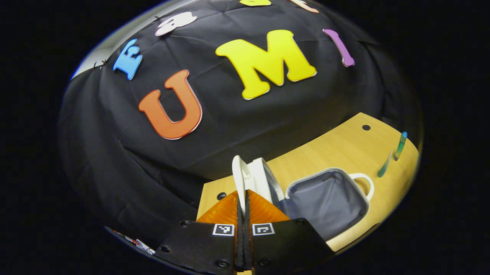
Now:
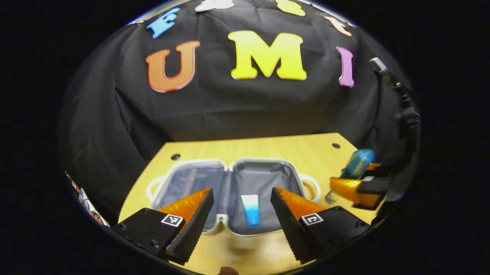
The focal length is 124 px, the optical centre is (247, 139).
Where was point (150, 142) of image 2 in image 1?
[188, 188]
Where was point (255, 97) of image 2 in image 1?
[278, 112]
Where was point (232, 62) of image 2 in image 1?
[237, 81]
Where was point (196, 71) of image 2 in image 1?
[202, 104]
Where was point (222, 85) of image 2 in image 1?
[238, 111]
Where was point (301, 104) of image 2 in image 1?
[323, 102]
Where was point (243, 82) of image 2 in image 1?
[258, 100]
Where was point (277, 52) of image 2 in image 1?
[277, 55]
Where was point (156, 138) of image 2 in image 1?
[193, 183]
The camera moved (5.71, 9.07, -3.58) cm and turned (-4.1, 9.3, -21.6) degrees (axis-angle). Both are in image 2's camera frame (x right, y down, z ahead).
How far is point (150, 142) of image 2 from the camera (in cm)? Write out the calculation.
Same point in image 1: (188, 188)
Lens distortion: too large to triangulate
Depth by eye: about 63.8 cm
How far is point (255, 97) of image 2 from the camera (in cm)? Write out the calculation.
Same point in image 1: (278, 112)
Lens distortion: too large to triangulate
Depth by eye: about 51.7 cm
